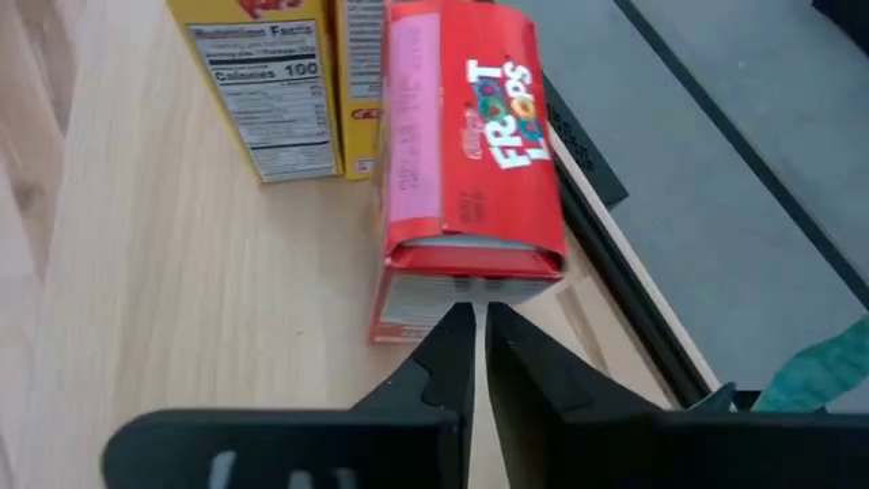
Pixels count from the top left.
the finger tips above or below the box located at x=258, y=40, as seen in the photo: below
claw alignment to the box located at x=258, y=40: left by 0.07 meters / up by 0.07 meters
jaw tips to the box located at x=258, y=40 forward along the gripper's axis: 0.05 meters
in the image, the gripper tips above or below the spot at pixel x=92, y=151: below
